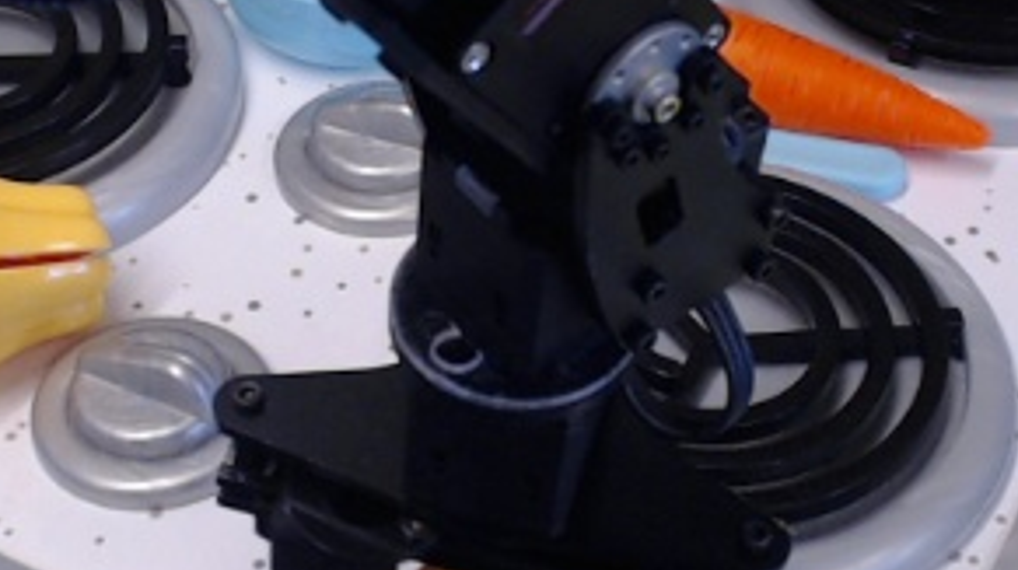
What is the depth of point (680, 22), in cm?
27.2
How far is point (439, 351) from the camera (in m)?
0.323
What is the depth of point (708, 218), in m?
0.304
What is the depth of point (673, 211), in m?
0.300
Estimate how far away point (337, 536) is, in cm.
37.5
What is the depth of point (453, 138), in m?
0.305
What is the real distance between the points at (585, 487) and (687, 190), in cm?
8.5
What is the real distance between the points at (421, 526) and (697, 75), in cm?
13.1
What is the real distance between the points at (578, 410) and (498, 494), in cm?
3.4
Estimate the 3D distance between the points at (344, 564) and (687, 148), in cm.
12.2
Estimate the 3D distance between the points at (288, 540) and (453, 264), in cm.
7.9
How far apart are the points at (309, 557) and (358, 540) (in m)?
0.010
